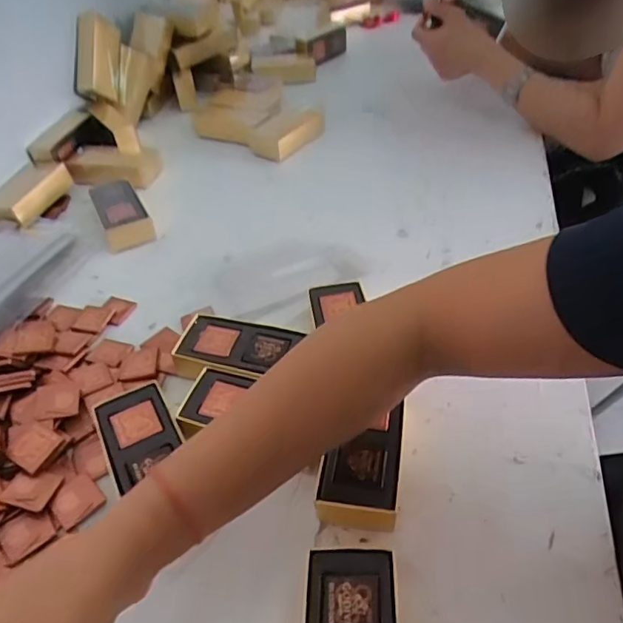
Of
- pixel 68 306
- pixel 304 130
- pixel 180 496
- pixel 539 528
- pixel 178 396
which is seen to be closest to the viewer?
pixel 180 496

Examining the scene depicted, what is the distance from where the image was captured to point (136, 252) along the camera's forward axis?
25.04 inches

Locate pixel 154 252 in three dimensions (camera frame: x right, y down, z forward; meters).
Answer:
(-0.188, -0.070, 0.638)

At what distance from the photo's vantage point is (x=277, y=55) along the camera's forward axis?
3.493 ft

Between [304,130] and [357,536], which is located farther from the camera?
[304,130]

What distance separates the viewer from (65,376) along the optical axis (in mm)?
479

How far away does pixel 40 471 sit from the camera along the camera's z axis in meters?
0.42

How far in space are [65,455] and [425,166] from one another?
675mm

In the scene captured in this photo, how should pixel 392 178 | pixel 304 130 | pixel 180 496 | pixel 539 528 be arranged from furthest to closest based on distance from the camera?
pixel 392 178
pixel 304 130
pixel 539 528
pixel 180 496

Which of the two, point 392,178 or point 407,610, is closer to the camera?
point 407,610

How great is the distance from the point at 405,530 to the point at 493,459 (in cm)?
9.5

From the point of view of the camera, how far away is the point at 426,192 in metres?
0.91

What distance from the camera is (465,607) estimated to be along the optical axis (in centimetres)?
34.0

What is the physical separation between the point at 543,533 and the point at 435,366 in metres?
0.15

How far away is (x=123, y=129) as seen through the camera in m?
0.80

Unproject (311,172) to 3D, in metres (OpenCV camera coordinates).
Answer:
(0.001, -0.223, 0.857)

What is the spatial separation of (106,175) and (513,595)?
702 millimetres

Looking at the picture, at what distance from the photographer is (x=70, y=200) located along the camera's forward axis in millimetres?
754

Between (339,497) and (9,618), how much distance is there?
19.7cm

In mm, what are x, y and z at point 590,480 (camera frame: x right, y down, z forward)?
(208, 126, 396)

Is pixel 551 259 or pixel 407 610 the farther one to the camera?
pixel 407 610

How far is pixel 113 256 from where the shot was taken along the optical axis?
633 mm

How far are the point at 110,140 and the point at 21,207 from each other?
0.530ft
